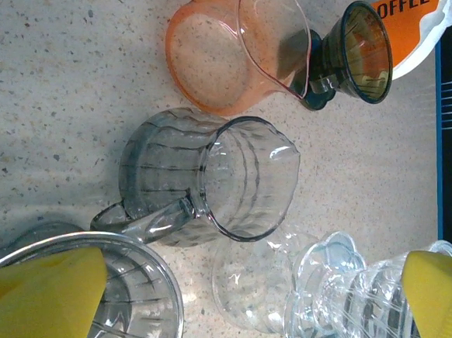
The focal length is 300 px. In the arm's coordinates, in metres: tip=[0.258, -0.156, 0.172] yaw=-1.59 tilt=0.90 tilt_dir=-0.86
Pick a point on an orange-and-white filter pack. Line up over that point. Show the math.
Orange-and-white filter pack: at (415, 23)
Going straight down, the gripper lands at: (144, 230)
Error right in the image: about 0.369 m
Error up in the image: about 0.237 m
Image right, in the arm's axes = (cos(yaw), sin(yaw)) = (cos(-1.59), sin(-1.59)) = (-0.019, -1.000)
Image up, in the arm's axes = (-sin(yaw), cos(yaw)) = (1.000, -0.019)
Move = error right * image right + error up * image up = 0.369 * (-0.019, -1.000) + 0.237 * (1.000, -0.019) = (0.230, -0.374) m
Goal = tip + move = (0.258, -0.156) + (0.230, -0.374) = (0.488, -0.530) m
Length of the move = sqrt(0.230^2 + (-0.374)^2) = 0.439 m
Lined up already (within 0.02 m)? 0.439 >= 0.02, so no
